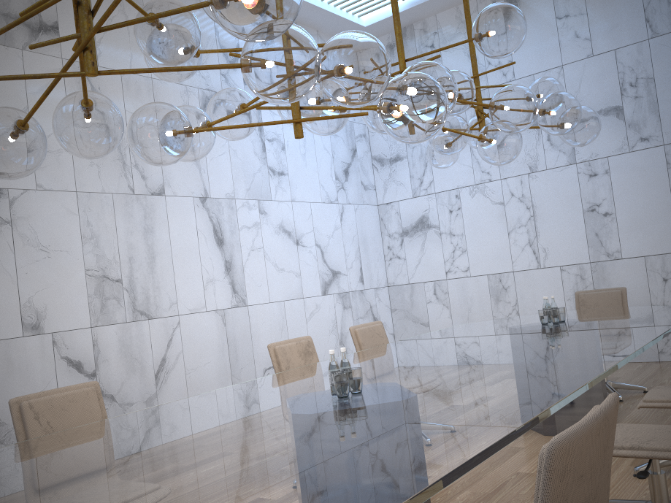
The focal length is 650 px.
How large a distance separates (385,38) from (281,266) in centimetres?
405

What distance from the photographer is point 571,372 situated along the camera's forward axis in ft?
9.42

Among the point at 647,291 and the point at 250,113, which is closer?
the point at 250,113

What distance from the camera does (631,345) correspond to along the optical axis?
346cm

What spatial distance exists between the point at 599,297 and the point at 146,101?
501cm

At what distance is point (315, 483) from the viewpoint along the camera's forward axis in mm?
1695

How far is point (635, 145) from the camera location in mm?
7690

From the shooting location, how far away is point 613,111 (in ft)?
25.7

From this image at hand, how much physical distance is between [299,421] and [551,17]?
290 inches

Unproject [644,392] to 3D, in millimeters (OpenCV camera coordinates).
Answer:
(2895, 1321, 6059)

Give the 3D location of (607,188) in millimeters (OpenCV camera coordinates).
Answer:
(3311, -763, 7894)

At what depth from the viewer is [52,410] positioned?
3277 mm

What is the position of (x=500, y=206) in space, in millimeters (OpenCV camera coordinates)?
(2220, -599, 8725)

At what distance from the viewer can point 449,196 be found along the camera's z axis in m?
9.19

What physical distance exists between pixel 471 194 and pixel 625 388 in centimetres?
365

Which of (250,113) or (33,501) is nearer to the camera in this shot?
(33,501)

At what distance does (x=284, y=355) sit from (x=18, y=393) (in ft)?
7.68

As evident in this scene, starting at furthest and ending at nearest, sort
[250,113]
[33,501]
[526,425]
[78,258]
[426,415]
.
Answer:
[78,258], [250,113], [426,415], [526,425], [33,501]

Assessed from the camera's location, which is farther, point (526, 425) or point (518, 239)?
point (518, 239)

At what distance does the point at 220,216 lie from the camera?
24.0 feet

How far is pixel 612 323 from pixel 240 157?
4.64 meters

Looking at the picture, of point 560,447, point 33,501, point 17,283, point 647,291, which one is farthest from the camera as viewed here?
point 647,291

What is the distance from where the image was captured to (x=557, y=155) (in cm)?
825
